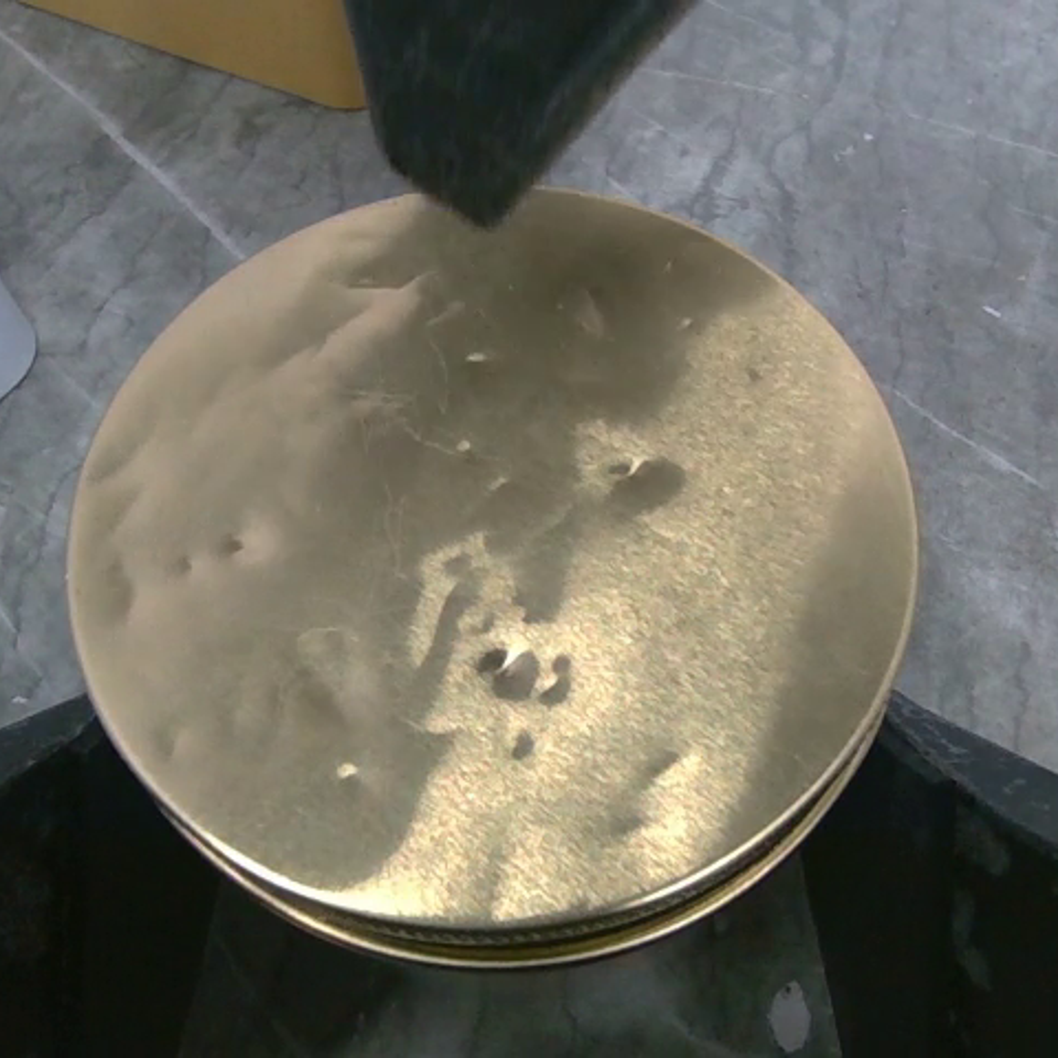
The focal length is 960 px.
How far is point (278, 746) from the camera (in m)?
0.079
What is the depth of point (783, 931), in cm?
13.7
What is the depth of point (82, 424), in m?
0.174
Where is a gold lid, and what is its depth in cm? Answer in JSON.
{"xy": [494, 527], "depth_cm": 8.9}
